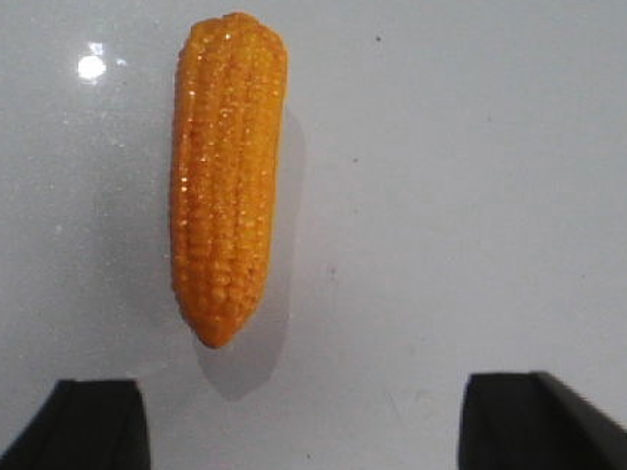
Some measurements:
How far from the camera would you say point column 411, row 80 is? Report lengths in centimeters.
34.7 cm
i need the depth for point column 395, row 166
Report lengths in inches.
13.1 in
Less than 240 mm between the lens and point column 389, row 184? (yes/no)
No
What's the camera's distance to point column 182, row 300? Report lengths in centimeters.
27.7 cm
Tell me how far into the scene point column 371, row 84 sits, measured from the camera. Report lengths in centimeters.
34.4 cm
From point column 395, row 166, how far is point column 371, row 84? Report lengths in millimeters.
42 mm
